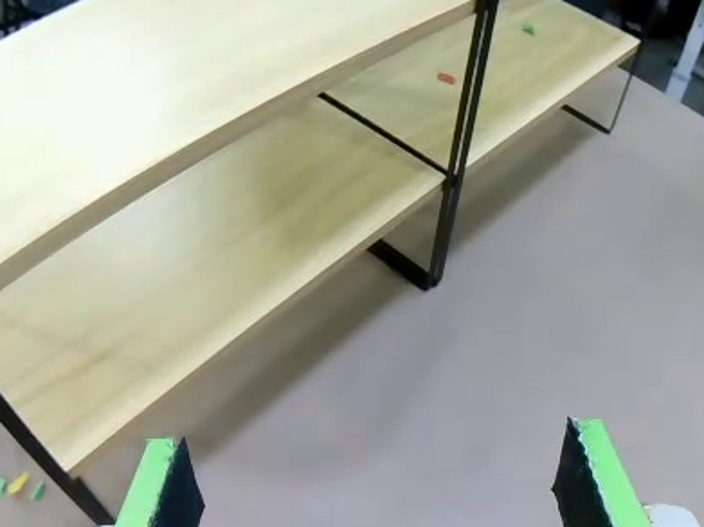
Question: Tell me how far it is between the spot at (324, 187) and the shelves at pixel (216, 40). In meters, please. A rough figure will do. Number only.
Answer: 0.20

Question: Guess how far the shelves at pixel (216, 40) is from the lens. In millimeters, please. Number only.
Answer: 382

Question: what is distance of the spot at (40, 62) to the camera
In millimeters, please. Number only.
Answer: 369

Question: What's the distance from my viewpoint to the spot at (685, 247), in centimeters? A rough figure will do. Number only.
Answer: 75

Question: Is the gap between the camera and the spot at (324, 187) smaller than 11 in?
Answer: No.

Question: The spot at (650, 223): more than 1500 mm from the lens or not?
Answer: No.

